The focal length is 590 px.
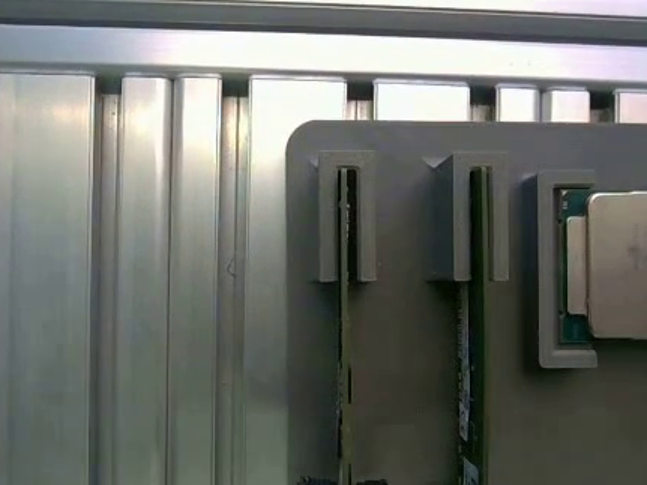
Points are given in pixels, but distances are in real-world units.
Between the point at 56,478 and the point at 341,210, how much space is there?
0.402 ft

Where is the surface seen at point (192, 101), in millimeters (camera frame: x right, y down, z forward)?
(-41, -44, 189)

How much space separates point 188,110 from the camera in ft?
0.620

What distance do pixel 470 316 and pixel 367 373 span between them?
0.037m

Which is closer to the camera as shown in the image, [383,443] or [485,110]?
[383,443]

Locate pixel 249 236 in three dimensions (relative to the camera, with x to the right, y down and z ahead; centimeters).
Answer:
(-2.3, -0.2, 18.5)

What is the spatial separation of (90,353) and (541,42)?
177mm

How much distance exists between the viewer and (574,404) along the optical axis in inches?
7.11

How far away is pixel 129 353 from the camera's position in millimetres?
184

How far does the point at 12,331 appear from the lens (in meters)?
0.181

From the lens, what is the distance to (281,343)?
183 mm

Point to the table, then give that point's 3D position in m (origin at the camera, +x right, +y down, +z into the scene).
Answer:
[35,332], at (-0.090, 0.028, 0.182)

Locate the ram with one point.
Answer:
(349, 347)

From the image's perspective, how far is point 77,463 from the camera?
180mm

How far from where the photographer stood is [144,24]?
0.635 ft

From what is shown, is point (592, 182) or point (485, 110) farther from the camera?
point (485, 110)

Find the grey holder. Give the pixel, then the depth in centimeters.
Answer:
[619, 437], 18.1 centimeters

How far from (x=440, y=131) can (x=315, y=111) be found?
0.040m

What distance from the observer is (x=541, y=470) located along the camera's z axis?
17.9cm
